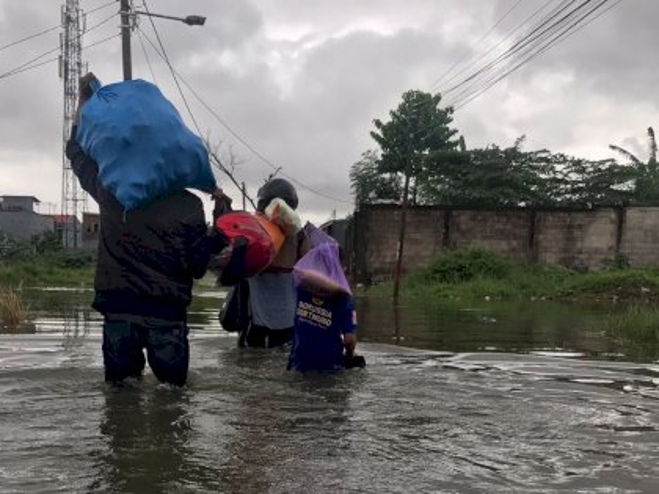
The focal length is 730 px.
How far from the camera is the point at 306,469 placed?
310cm

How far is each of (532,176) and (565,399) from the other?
3030 cm

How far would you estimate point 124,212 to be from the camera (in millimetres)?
4417

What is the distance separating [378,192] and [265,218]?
1336 inches

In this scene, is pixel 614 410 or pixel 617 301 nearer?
pixel 614 410

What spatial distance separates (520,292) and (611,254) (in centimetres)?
573

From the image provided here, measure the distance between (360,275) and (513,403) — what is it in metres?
21.6

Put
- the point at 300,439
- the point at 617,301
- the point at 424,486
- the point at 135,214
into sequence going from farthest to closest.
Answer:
1. the point at 617,301
2. the point at 135,214
3. the point at 300,439
4. the point at 424,486

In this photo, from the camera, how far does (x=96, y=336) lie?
846 centimetres

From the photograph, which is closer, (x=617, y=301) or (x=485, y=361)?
(x=485, y=361)

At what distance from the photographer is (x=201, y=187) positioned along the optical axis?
4560mm

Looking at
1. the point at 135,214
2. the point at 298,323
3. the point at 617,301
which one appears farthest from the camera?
the point at 617,301

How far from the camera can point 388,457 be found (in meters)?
3.36

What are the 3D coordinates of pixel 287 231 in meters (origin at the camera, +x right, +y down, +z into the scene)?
(-0.34, -0.13, 5.87)

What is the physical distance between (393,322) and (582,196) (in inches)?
989

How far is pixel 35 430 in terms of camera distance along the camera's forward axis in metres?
3.61

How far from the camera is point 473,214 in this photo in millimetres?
26582

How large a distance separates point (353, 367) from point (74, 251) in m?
33.5

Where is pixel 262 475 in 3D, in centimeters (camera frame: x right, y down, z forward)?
(-28, 94, 300)

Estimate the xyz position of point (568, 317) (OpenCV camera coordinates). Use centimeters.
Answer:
(447, 132, 1395)

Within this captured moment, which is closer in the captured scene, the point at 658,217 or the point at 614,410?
the point at 614,410

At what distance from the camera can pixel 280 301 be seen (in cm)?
656

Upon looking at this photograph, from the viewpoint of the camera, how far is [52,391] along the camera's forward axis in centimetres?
473
